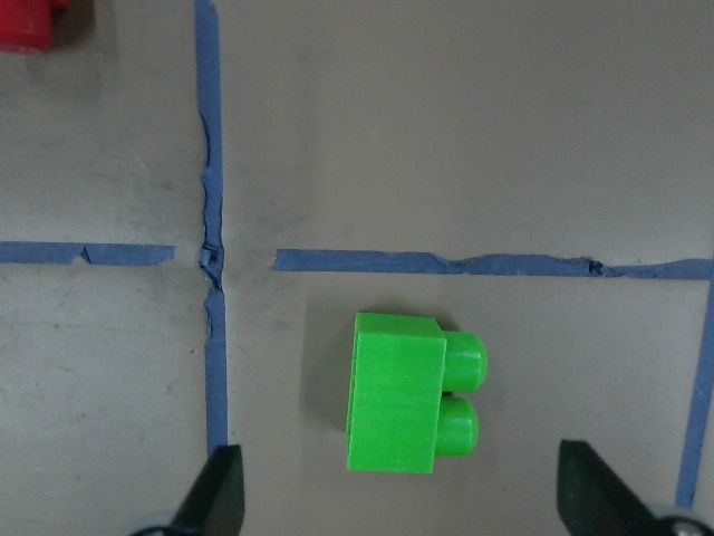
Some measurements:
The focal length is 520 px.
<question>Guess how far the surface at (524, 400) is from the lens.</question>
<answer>25.6 centimeters.</answer>
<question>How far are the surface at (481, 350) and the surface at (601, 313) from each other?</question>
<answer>6.8 centimeters.</answer>
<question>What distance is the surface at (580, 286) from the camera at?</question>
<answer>24.6 centimeters.</answer>
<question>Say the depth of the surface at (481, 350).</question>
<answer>22.7 centimeters.</answer>
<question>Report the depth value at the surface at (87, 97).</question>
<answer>22.5 centimeters.</answer>
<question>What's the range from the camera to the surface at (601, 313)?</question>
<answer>24.8 centimeters.</answer>
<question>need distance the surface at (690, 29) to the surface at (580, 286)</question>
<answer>12.1 centimeters.</answer>
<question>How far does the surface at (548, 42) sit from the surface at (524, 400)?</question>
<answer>16.6 centimeters.</answer>
